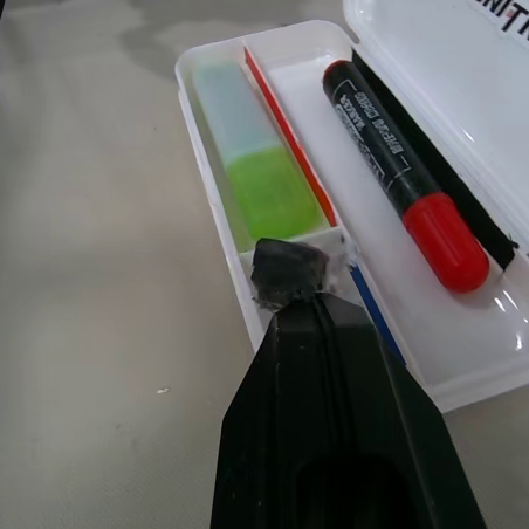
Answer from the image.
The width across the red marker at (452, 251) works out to 1.5 centimetres.
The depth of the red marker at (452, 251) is 13.9 centimetres.
